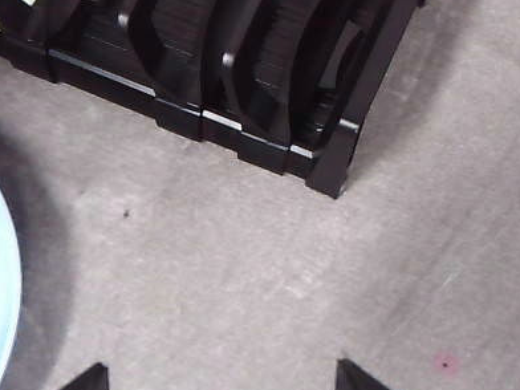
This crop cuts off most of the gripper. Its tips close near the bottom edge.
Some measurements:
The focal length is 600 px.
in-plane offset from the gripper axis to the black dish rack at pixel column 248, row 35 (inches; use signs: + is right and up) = (0.4, 2.5)
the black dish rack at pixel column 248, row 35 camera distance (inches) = 8.6
